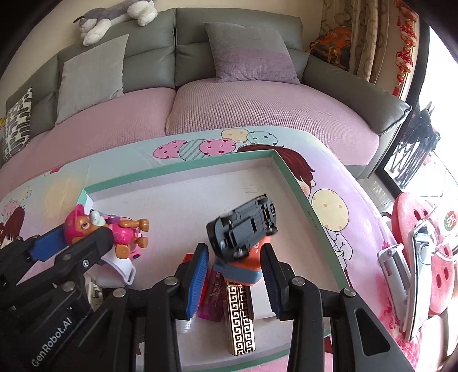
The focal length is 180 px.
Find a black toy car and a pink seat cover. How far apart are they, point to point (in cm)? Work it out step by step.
Black toy car: at (234, 233), depth ≈ 11.4 cm
Pink seat cover: at (204, 105), depth ≈ 42.7 cm
Gap in the image plane ≈ 29.7 cm
Depth gap = 42.7 − 11.4 = 31.3 cm
Distance = √(gap in the image plane² + depth gap²) = √(29.7² + 31.3²) = 43.1 cm
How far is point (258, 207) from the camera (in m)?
0.13
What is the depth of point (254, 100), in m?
0.45
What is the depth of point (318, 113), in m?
0.46
